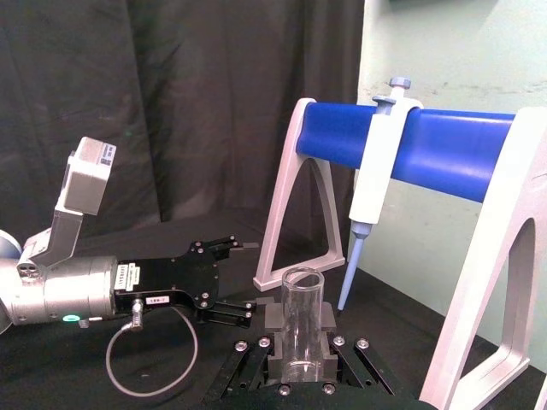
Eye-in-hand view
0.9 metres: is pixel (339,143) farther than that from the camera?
No
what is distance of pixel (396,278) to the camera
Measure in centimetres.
Its depth is about 90.2 centimetres.
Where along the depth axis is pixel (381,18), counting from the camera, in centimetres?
The camera is 77.0 centimetres from pixel (381,18).
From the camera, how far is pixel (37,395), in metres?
Its depth is about 0.341 metres.
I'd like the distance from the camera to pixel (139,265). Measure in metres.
It's roughly 0.335 metres from the lens.
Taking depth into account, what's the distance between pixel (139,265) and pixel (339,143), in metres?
About 0.258 metres, straight-line.
